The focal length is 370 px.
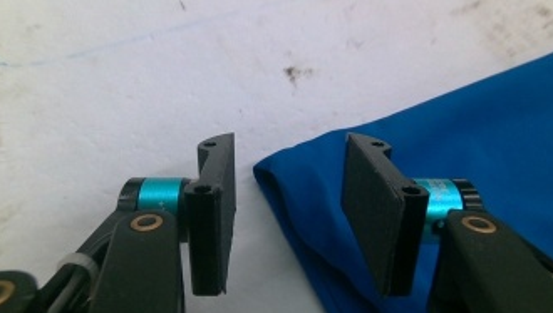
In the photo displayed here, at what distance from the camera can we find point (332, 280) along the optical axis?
4.78 inches

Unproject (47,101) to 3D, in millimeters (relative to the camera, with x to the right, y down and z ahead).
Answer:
(-82, -20, 126)

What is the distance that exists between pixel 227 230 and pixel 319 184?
0.168ft

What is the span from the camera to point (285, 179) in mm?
132

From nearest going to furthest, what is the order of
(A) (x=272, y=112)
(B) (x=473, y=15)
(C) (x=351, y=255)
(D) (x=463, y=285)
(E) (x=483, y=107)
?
(D) (x=463, y=285) → (C) (x=351, y=255) → (A) (x=272, y=112) → (E) (x=483, y=107) → (B) (x=473, y=15)

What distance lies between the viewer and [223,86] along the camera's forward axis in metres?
0.148

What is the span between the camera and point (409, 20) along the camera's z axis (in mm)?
196

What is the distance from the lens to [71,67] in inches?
5.29

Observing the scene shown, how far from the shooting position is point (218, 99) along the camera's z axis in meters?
0.144

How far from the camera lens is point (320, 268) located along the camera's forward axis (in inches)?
4.82

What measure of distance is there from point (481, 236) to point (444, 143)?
9.0cm

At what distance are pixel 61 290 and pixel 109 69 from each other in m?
0.100

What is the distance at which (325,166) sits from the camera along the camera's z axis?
13.4 cm

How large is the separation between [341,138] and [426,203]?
2.91 inches

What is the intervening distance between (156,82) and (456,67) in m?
0.146

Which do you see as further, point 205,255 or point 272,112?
point 272,112

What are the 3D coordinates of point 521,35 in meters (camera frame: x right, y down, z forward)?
(0.140, -0.069, 0.214)

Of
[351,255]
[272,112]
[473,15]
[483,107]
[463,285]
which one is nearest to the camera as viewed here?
[463,285]

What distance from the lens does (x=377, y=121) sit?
158 millimetres

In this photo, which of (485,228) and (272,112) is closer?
(485,228)

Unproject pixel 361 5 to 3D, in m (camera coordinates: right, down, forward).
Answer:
(0.044, -0.079, 0.192)

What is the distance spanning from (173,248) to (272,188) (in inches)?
2.75

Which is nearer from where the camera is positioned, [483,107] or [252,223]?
[252,223]
